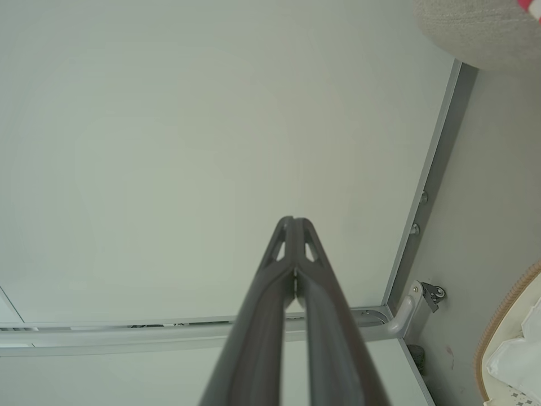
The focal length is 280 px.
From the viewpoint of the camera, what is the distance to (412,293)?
73.1 centimetres

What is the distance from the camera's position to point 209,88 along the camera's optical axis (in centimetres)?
57.2

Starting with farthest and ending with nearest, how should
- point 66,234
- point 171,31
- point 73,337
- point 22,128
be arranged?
point 73,337, point 66,234, point 22,128, point 171,31

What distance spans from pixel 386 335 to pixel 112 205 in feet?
2.701

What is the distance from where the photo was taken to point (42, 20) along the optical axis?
496 millimetres

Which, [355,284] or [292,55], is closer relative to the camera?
[292,55]

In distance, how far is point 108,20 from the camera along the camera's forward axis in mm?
505

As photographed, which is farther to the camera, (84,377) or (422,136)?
(84,377)

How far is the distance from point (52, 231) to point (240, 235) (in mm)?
472

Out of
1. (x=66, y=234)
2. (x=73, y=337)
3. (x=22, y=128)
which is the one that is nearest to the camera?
(x=22, y=128)

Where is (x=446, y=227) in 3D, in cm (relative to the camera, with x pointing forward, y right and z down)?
(69.9, 46.5, 6.5)

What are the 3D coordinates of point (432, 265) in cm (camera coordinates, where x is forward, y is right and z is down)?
(75.8, 46.2, 17.9)

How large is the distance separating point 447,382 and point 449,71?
77.6 cm

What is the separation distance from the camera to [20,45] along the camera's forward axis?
511 mm

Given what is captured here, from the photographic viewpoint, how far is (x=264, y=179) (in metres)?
0.676

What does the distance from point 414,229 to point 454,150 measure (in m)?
0.258

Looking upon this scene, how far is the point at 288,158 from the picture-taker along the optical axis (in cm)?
65.4

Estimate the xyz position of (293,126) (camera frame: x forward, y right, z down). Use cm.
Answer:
(61.7, 5.3, -17.2)

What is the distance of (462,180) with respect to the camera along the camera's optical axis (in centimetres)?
64.0

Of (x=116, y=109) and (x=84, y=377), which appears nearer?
(x=116, y=109)

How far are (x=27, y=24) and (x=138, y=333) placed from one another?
0.787 meters

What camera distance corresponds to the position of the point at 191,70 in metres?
0.554

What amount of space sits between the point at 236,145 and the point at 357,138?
0.920 feet
